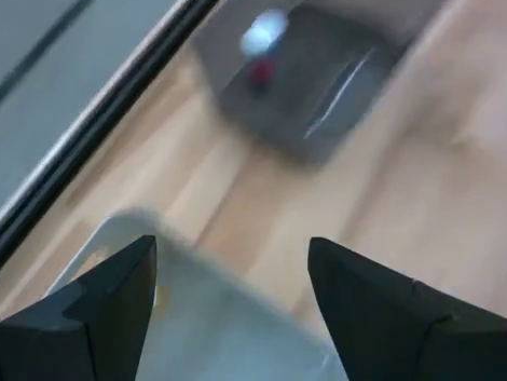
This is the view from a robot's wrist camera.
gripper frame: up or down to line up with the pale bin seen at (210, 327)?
down

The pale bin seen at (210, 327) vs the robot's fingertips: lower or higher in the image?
lower

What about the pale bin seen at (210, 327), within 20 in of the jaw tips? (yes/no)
yes

